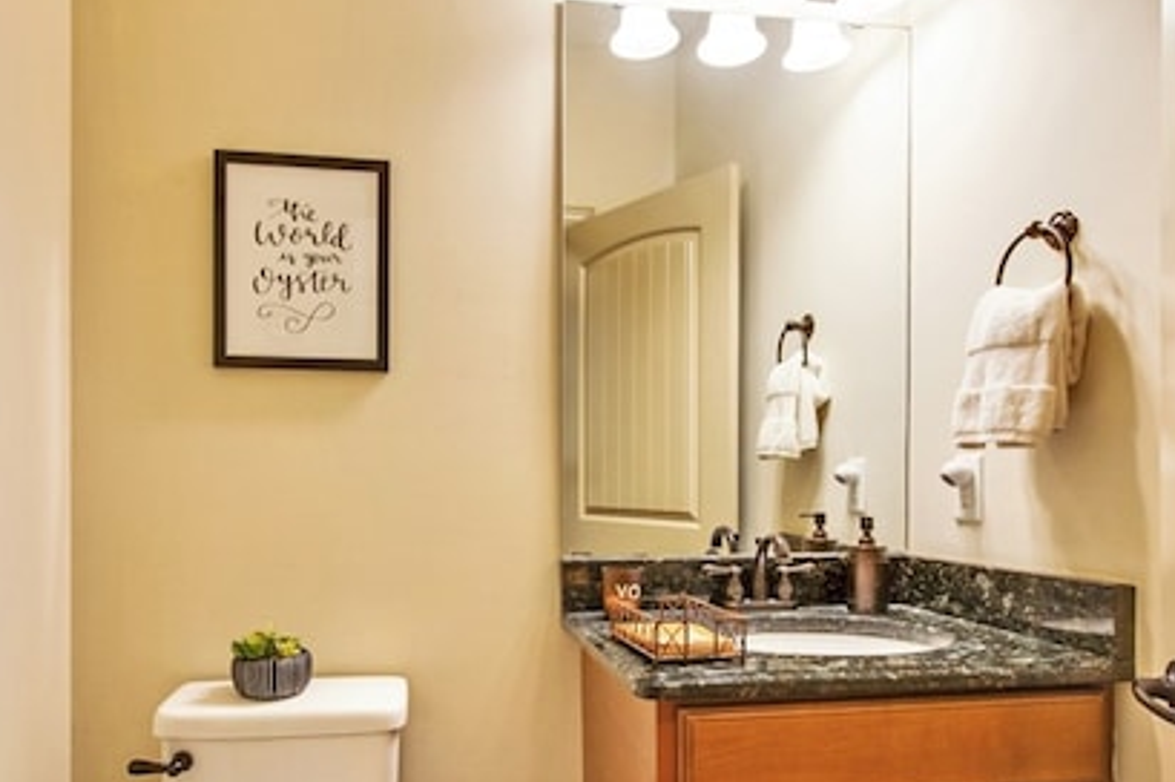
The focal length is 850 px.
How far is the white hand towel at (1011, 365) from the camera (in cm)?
128.9
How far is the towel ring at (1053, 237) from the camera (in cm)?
133.0
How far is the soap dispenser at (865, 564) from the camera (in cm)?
169.5
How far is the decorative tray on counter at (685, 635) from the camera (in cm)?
131.2
